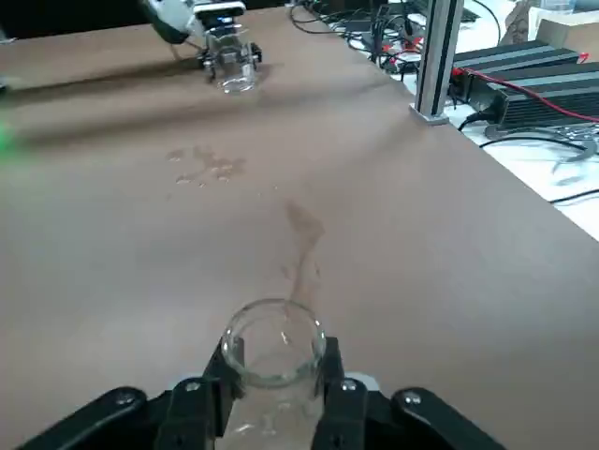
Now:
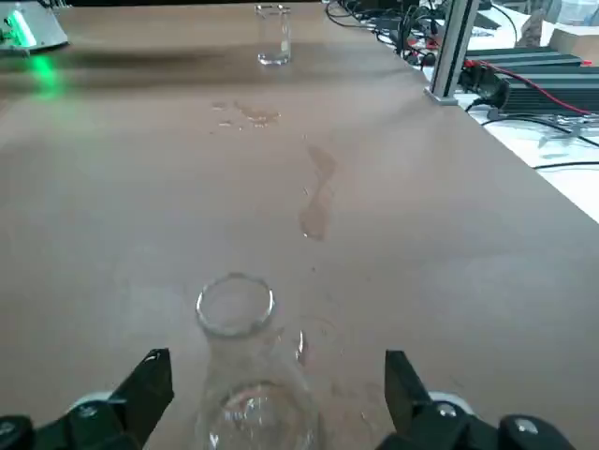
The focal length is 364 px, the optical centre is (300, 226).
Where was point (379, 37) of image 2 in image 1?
[350, 42]
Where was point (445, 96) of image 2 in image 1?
[433, 114]
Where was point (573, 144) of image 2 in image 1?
[589, 162]
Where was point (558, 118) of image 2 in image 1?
[566, 131]
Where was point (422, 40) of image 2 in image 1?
[398, 43]
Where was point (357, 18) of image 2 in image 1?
[325, 21]
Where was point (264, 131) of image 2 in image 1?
[230, 187]
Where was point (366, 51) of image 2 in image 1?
[338, 63]
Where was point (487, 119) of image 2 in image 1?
[485, 139]
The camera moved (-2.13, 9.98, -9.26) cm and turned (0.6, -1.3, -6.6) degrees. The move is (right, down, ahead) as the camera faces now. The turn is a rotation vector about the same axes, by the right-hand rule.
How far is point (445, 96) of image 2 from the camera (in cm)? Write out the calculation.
Match in image 1: (433, 114)
Lens distortion: small
Corrected for the turn = (433, 114) rotated by (-0.6, 1.3, 6.6) degrees = (454, 134)
Shift in y = 134 - 96 = 38 px
Pixels from centre = 134 - 226 = -92 px
Depth = (focal length * move down - pixels from centre * move ahead) / shift = (364 * 9.98 - (-92) * (-9.26)) / 38 = (3632.72 - 851.92) / 38 = 2780.8 / 38 = 73.2 cm
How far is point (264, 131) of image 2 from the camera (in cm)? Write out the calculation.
Match in image 1: (230, 187)
Lens distortion: small
Corrected for the turn = (230, 187) rotated by (-0.6, 1.3, 6.6) degrees = (243, 184)
Shift in y = 184 - 131 = 53 px
Pixels from centre = 184 - 226 = -42 px
Depth = (focal length * move down - pixels from centre * move ahead) / shift = (364 * 9.98 - (-42) * (-9.26)) / 53 = (3632.72 - 388.92) / 53 = 3243.8 / 53 = 61.2 cm
